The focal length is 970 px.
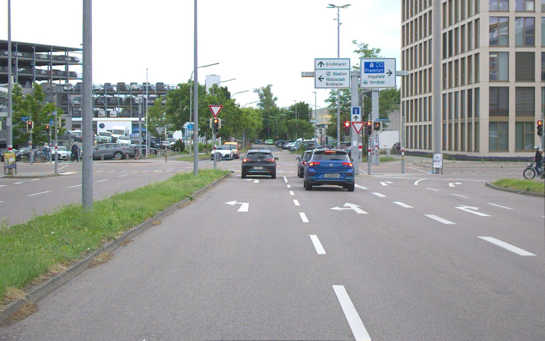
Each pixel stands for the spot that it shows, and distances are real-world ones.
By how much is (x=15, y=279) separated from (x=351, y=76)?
159 ft

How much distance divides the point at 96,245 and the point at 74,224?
305cm

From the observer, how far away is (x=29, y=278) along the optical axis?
9.42 m

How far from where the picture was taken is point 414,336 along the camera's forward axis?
26.2 feet

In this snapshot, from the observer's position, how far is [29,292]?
9.13m

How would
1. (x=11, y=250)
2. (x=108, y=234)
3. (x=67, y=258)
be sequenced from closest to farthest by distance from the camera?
1. (x=67, y=258)
2. (x=11, y=250)
3. (x=108, y=234)

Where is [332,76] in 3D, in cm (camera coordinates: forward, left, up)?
(5651, -360, 524)

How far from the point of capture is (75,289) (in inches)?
404

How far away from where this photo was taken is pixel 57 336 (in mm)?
7844

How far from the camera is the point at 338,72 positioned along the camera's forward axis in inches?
2225

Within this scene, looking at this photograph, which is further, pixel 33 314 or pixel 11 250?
pixel 11 250

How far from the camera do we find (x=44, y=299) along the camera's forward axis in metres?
9.24

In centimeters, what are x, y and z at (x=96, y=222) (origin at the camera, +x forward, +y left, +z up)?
(1502, 269, -84)

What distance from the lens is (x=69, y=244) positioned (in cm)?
1295

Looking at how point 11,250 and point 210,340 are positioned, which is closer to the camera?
point 210,340

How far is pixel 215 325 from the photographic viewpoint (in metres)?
8.41

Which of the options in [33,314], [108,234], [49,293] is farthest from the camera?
[108,234]

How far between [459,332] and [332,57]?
1928 inches

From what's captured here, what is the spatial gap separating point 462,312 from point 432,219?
40.1 ft

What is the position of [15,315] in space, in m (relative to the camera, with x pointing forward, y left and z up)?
(8.32, 2.19, -1.26)

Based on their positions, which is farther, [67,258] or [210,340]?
[67,258]

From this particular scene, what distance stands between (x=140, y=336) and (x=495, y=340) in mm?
2839

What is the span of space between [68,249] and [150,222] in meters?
4.94
